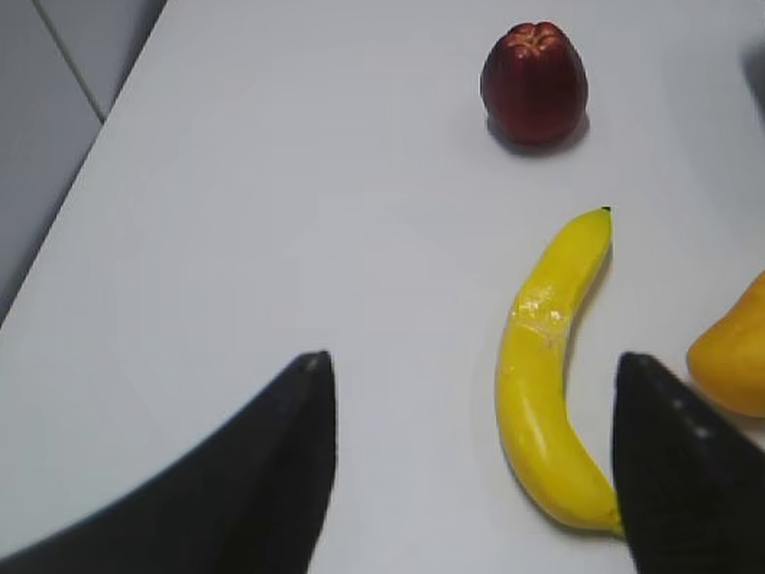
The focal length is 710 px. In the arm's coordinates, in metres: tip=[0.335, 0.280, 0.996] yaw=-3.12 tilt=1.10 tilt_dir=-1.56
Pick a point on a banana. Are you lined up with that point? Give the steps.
Banana: at (551, 367)
Spot straight below the gripper: below the image
Gap right in the image ≈ 0.046 m
Gap up in the image ≈ 0.120 m
Image right, in the arm's axes = (cos(yaw), sin(yaw)) = (cos(-3.12), sin(-3.12)) = (-1.000, -0.022)
Image up, in the arm's axes = (-sin(yaw), cos(yaw)) = (0.022, -1.000)
Move = gap right * image right + gap up * image up = 0.046 * (-1.000, -0.022) + 0.120 * (0.022, -1.000) = (-0.043, -0.121) m
Target = tip + move = (0.335, 0.280) + (-0.043, -0.121) = (0.292, 0.159) m
Length of the move = sqrt((-0.043)^2 + (-0.121)^2) = 0.128 m
Lined up (within 0.02 m)? 0.128 >= 0.02, so no
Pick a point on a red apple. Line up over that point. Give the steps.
Red apple: at (532, 84)
Spot straight below the gripper: below the image
Gap right in the image ≈ 0.046 m
Gap up in the image ≈ 0.307 m
Image right, in the arm's axes = (cos(yaw), sin(yaw)) = (cos(-3.12), sin(-3.12)) = (-1.000, -0.022)
Image up, in the arm's axes = (-sin(yaw), cos(yaw)) = (0.022, -1.000)
Move = gap right * image right + gap up * image up = 0.046 * (-1.000, -0.022) + 0.307 * (0.022, -1.000) = (-0.039, -0.308) m
Target = tip + move = (0.335, 0.280) + (-0.039, -0.308) = (0.296, -0.028) m
Length of the move = sqrt((-0.039)^2 + (-0.308)^2) = 0.310 m
Lined up to begin with (within 0.02 m)? 0.310 >= 0.02, so no
